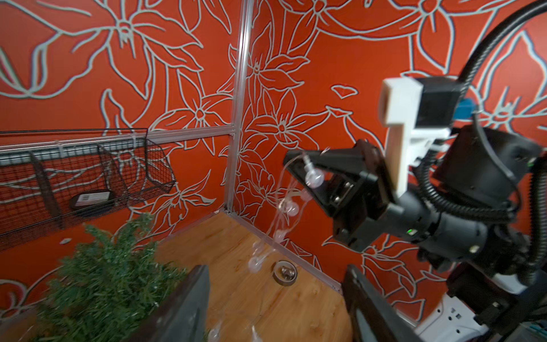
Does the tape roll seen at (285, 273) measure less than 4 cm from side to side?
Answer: no
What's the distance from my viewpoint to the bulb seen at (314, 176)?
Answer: Somewhere near 20.0 cm.
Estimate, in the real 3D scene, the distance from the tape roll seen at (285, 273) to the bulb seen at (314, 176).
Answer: Estimated: 61.1 cm.
